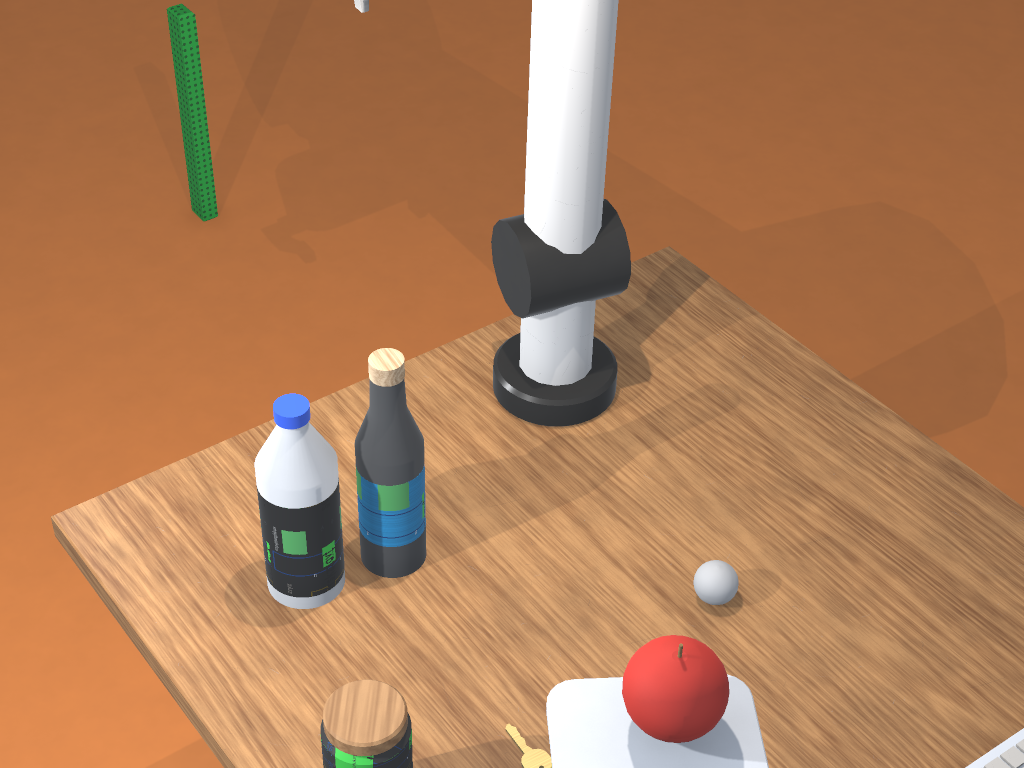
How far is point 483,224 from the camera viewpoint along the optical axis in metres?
3.055

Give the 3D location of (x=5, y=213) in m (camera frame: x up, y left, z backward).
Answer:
(0.312, 0.926, -3.051)

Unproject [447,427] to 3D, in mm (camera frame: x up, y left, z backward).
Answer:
(-43, 64, -1665)

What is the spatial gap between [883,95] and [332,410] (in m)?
2.088

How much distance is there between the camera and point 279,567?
1.449 m

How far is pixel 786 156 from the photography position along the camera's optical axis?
325.1 centimetres

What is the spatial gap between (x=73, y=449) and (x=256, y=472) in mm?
1261

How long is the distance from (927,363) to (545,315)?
1337 millimetres

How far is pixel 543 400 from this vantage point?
64.84 inches

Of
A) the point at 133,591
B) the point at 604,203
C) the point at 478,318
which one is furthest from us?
the point at 478,318

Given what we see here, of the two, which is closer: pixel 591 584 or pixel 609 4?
pixel 609 4

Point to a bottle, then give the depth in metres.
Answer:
(300, 509), 1.398 metres

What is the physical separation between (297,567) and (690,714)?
53.5 cm

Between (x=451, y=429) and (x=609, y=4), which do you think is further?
(x=451, y=429)

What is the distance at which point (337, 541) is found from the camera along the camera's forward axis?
145.2cm

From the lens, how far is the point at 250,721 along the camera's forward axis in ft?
4.532

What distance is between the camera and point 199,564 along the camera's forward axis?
4.973 feet

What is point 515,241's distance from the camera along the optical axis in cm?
155.9
